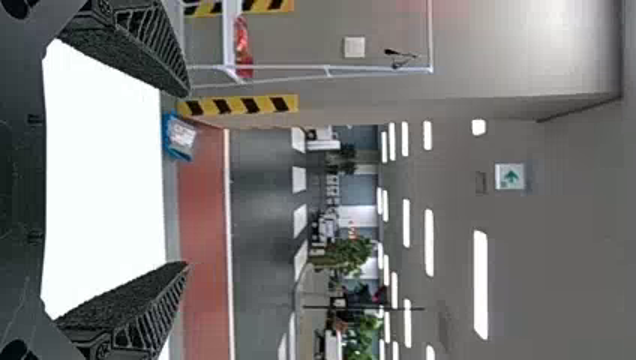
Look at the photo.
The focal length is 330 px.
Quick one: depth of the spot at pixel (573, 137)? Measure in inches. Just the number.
89.7

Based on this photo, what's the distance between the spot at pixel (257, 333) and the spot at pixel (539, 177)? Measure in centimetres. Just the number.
359.5

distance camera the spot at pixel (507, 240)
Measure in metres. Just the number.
3.257

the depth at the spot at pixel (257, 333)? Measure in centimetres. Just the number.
412.8

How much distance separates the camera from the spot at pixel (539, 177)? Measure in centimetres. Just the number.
270.3

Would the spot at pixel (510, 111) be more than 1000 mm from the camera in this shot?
Yes

